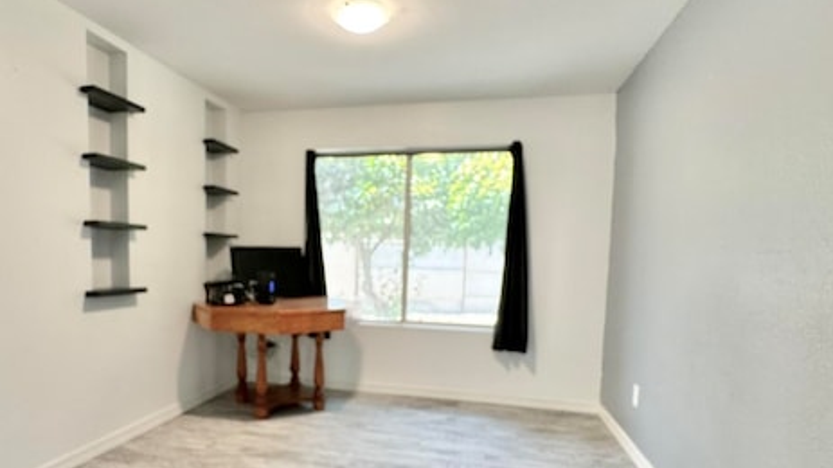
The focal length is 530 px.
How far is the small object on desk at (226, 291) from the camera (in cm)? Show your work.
Opposite edges: (205, 294), (247, 291)
Real size ≈ 29.9 cm
Size in the image = √((247 − 205)² + (294 − 291)²) = 42 px
Distance from the camera = focal length × real size / size in the image = 530 × 29.9 / 42 = 377.3 cm
